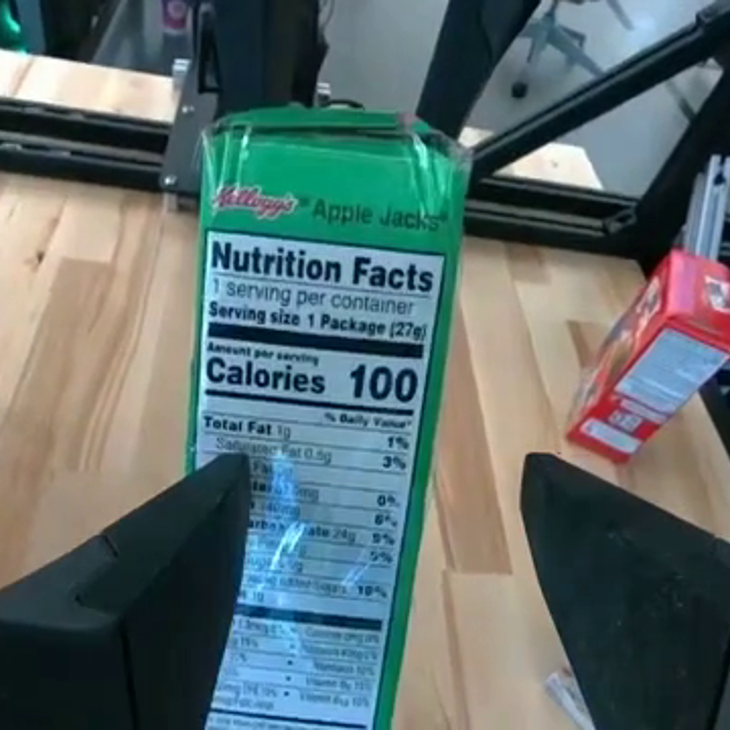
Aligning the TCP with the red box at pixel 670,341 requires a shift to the right.
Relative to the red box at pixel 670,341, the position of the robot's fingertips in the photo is lower.
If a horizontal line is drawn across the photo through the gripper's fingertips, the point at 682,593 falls below it.
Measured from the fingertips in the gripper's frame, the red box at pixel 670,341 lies 0.176 m right, 0.054 m down and 0.252 m forward.
